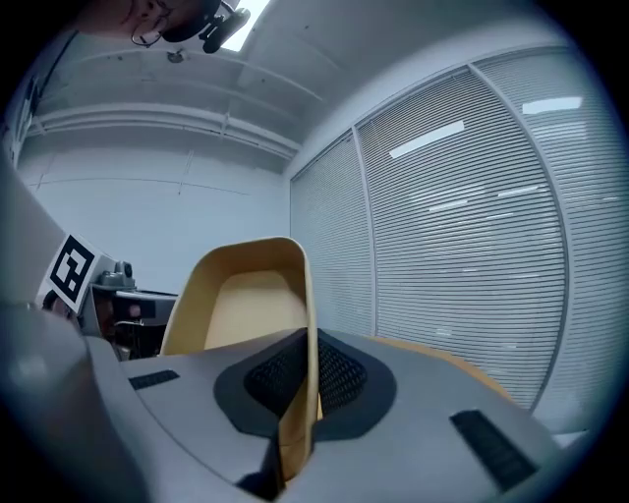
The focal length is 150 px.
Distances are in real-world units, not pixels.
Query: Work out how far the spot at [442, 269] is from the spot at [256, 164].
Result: 206 centimetres
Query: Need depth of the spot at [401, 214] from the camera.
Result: 72 centimetres
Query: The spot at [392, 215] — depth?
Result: 76 centimetres
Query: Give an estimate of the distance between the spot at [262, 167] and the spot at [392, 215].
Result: 166 centimetres
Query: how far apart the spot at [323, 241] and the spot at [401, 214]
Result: 63 centimetres
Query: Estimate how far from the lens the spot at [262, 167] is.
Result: 166 centimetres
